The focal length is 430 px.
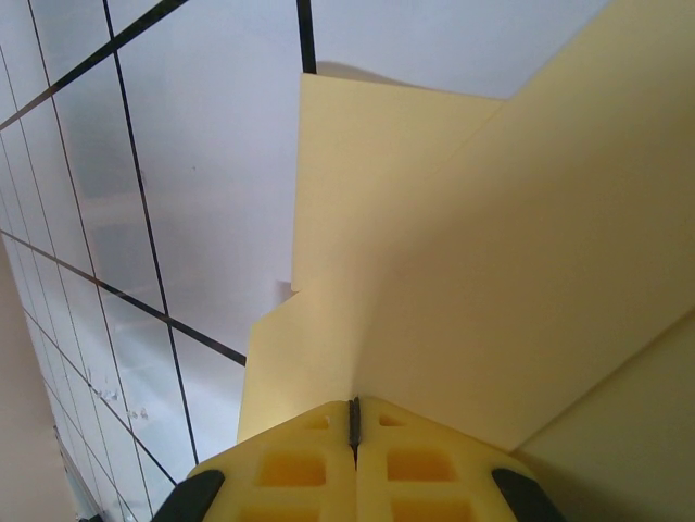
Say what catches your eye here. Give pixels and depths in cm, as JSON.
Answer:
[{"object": "paper", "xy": [456, 273], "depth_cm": 6.9}]

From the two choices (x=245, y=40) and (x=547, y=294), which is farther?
(x=245, y=40)

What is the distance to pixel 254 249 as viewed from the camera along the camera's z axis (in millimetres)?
111

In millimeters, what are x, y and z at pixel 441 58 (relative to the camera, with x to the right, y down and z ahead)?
(14, -30, 62)

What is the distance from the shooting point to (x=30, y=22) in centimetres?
20.9

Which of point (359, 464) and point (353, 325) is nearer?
point (359, 464)

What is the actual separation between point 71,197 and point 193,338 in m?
0.142

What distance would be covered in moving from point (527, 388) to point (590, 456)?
0.47 inches

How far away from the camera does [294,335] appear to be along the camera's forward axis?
0.105m

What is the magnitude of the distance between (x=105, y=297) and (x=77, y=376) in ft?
0.622

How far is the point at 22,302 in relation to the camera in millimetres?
540

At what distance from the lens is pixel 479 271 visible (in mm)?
66

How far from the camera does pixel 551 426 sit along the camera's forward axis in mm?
63

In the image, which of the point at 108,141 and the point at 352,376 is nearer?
the point at 352,376

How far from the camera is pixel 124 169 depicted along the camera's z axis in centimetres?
16.4

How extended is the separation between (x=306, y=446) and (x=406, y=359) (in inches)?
0.95

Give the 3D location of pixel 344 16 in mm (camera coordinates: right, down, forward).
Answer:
(0, -42, 72)

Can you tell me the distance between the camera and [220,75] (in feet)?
0.337
